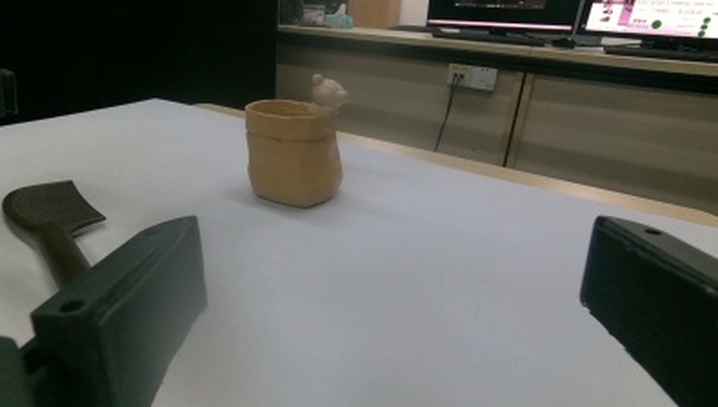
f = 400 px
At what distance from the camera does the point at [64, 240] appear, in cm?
It's roughly 25.2 cm from the lens.

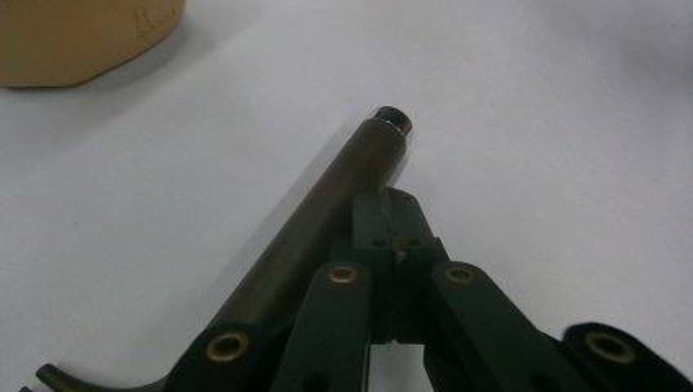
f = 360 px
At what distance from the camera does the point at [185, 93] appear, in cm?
It's roughly 12.9 cm from the lens.

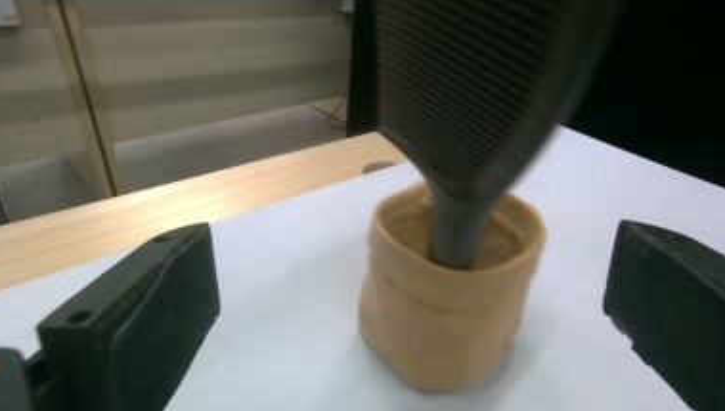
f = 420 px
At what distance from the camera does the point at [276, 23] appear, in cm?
It's roughly 139.6 cm from the lens.

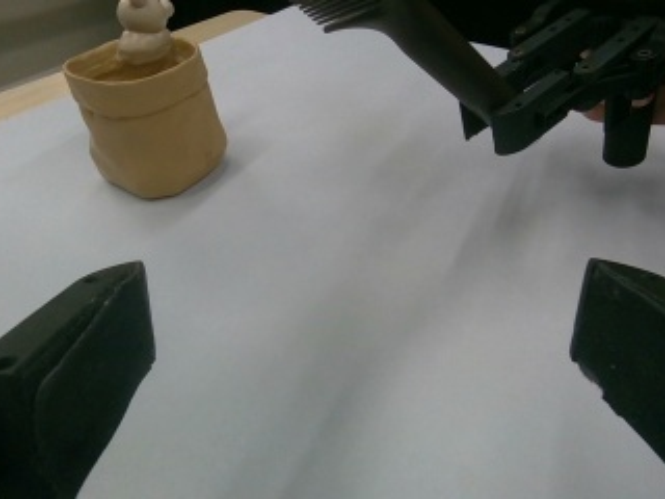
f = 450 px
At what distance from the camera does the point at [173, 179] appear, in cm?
It's roughly 27.4 cm from the lens.

